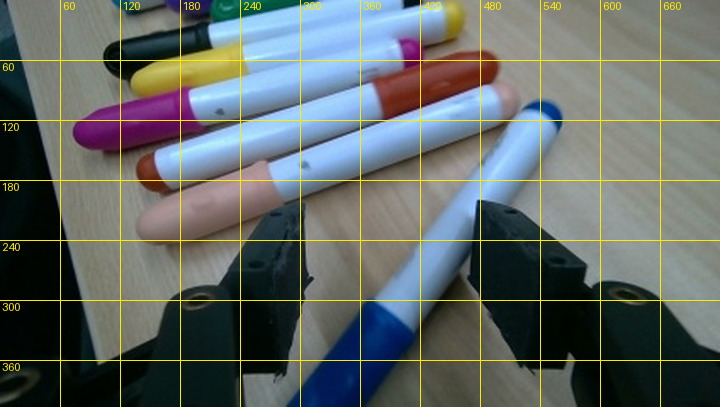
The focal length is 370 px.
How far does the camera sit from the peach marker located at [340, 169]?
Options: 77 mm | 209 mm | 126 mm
126 mm
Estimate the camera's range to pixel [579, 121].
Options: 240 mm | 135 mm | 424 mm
135 mm
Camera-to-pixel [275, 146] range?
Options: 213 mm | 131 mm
131 mm
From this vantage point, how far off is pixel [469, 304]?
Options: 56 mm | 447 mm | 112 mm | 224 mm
112 mm
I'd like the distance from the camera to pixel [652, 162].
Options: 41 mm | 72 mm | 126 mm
126 mm
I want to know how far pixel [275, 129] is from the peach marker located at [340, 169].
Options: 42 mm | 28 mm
28 mm
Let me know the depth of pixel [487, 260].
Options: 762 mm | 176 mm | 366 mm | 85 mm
85 mm
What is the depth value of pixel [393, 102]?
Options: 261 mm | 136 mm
136 mm
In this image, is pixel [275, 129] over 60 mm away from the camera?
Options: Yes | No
Yes
